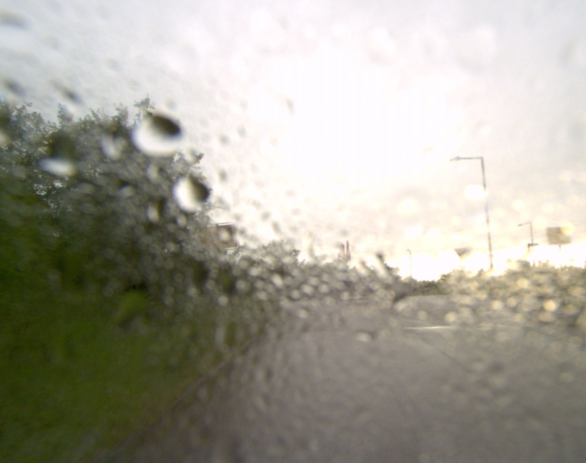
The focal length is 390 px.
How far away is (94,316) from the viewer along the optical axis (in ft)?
38.4

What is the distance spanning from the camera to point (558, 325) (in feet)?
31.1

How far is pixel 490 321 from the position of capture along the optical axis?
12.0m

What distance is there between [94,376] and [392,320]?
10590mm

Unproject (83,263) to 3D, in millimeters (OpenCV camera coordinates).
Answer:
(-3203, 543, 6378)

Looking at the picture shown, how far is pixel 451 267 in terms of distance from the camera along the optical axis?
6907 cm

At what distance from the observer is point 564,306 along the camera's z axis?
1280 centimetres

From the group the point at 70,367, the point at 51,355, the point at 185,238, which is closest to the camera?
the point at 51,355

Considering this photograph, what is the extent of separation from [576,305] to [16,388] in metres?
16.6

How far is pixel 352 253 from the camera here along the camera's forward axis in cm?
4479

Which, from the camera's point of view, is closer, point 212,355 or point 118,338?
point 212,355

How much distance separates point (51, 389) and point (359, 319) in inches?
459

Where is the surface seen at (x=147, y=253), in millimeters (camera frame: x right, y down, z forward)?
(-3850, 660, 10983)

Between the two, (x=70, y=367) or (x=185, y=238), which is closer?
(x=70, y=367)

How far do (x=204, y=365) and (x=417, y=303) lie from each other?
1578 cm

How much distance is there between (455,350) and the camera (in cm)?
767

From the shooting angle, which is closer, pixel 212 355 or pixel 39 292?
pixel 39 292

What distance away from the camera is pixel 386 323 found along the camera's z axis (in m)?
13.1

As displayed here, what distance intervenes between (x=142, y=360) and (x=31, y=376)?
151 centimetres

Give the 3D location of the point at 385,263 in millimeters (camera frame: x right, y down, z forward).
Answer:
(18670, 6307, 74269)

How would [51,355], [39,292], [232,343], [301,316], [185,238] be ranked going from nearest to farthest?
[39,292] < [51,355] < [232,343] < [185,238] < [301,316]

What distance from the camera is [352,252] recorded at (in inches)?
1764

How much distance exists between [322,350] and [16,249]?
19.7 ft
